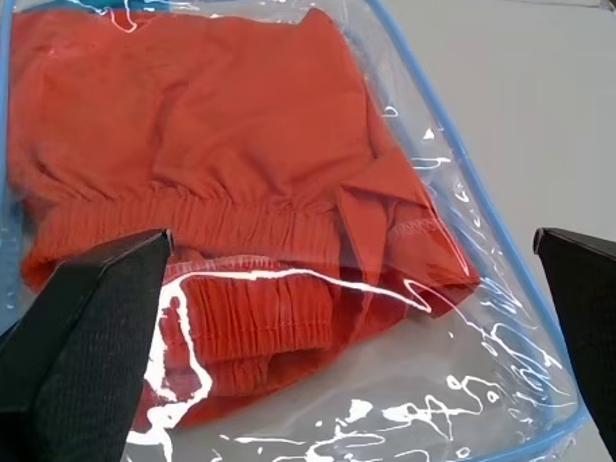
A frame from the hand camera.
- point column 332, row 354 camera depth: 19.1 centimeters
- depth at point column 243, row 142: 22.0 centimeters
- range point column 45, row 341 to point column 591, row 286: 7.8 centimeters
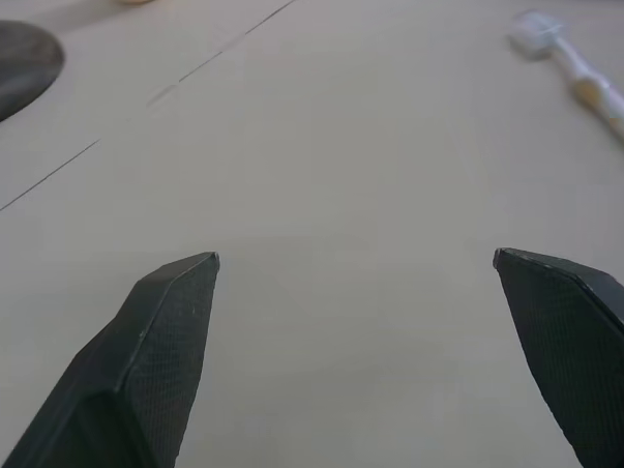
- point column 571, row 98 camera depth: 24.1 centimeters
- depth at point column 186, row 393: 7.6 centimeters
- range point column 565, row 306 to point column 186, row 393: 7.2 centimeters
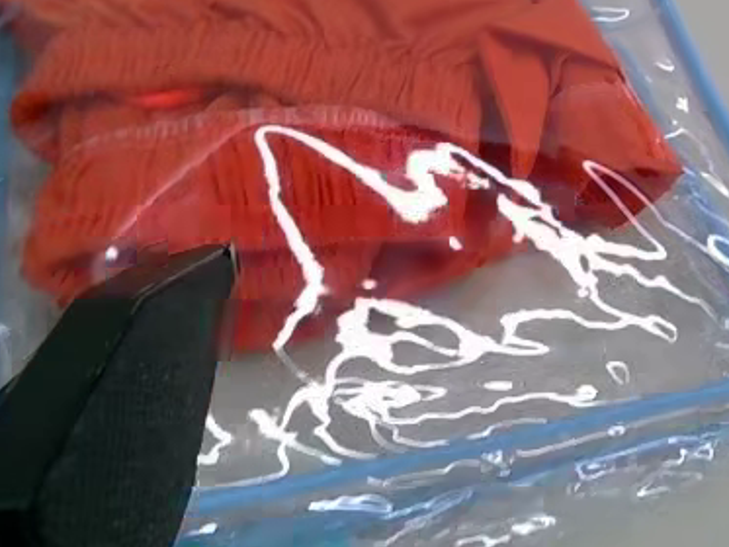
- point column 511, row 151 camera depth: 18.3 centimeters
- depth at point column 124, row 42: 17.6 centimeters
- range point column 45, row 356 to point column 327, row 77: 12.3 centimeters
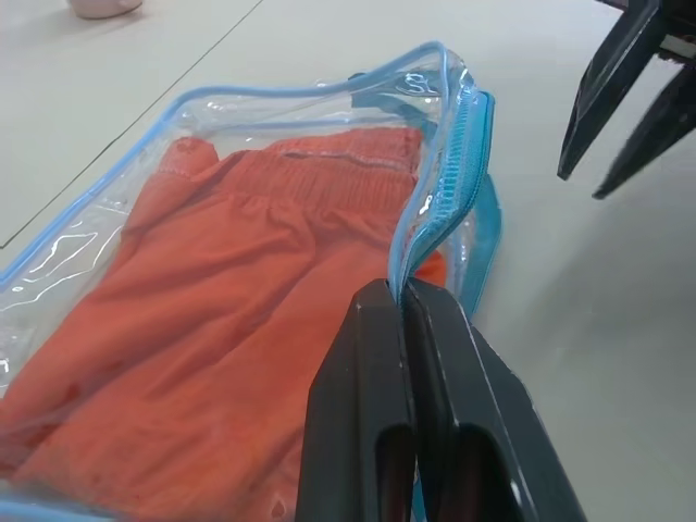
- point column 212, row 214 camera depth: 18.9 centimeters
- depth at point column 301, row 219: 18.2 centimeters
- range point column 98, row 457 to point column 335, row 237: 10.8 centimeters
